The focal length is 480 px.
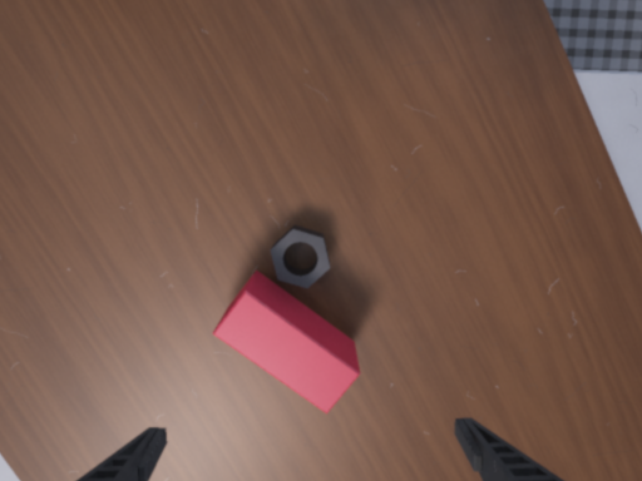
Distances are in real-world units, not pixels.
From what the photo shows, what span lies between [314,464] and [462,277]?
16.1 cm

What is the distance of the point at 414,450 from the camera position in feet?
1.076

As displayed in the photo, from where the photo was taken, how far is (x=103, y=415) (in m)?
0.323

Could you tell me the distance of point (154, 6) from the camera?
0.277 meters

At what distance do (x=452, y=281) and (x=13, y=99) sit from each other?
0.939 feet

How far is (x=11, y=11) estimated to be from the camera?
27.7 centimetres

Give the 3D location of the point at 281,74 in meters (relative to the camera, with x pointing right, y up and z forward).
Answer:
(-0.023, 0.098, 0.283)

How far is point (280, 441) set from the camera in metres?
0.327

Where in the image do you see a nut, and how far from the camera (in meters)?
(294, 272), 0.293 meters

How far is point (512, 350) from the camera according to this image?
315mm

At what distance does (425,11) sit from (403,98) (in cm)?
5.0

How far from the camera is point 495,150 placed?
0.291m

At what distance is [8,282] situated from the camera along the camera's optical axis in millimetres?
306

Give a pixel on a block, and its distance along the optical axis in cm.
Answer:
(290,342), 26.4 cm

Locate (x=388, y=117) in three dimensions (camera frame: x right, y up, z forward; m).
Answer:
(0.041, 0.074, 0.288)

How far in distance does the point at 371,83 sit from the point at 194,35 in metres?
0.106
